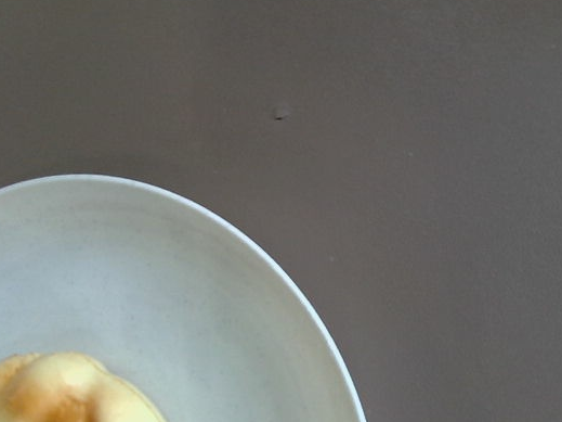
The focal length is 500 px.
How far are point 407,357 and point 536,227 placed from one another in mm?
58

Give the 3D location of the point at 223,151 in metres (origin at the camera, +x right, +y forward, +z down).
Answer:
(-0.021, 0.183, -0.022)

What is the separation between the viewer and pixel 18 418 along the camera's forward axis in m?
0.134

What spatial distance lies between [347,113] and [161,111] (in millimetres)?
70

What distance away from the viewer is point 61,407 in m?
0.134

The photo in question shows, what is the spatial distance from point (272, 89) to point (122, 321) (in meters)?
0.094

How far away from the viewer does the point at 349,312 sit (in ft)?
0.550

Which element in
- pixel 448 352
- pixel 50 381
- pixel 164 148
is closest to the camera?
pixel 50 381

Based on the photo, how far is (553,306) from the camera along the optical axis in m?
0.152

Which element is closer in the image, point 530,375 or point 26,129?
point 530,375

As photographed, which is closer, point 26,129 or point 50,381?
point 50,381

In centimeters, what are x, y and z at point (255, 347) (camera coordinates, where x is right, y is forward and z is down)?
(-0.8, 14.8, 4.0)

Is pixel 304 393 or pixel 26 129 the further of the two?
pixel 26 129

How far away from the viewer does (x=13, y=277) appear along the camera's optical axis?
0.166 metres

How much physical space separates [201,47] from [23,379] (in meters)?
0.124

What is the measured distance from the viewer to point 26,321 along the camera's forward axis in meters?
0.167

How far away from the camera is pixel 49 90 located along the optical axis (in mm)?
201

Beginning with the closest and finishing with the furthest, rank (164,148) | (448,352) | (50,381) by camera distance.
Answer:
1. (50,381)
2. (448,352)
3. (164,148)

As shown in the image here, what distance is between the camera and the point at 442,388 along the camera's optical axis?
159mm

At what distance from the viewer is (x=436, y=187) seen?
0.163 meters

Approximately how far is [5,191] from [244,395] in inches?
3.79

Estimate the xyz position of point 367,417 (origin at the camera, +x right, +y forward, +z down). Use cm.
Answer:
(2.9, 16.4, 6.8)

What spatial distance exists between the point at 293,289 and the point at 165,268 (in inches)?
1.71
